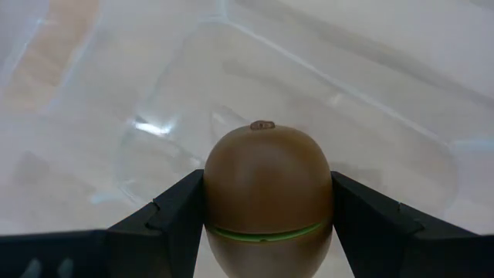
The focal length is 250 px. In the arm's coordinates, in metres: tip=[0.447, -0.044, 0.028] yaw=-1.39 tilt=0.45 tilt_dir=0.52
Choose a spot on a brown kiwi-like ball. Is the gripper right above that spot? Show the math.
Brown kiwi-like ball: pixel (268, 188)
Spot straight below the gripper: (272, 184)
Error right in the image: about 0.000 m
Error up in the image: about 0.001 m
Image right, in the arm's axes = (cos(yaw), sin(yaw)) = (cos(-1.39), sin(-1.39)) = (0.180, -0.984)
Image up, in the arm's axes = (-sin(yaw), cos(yaw)) = (0.984, 0.180)
Move = error right * image right + error up * image up = 0.000 * (0.180, -0.984) + 0.001 * (0.984, 0.180) = (0.001, 0.000) m
Target = tip + move = (0.447, -0.044) + (0.001, 0.000) = (0.448, -0.044) m
Distance to move = sqrt(0.001^2 + 0.000^2) = 0.001 m
Lined up (within 0.02 m)? 0.001 < 0.02, so yes
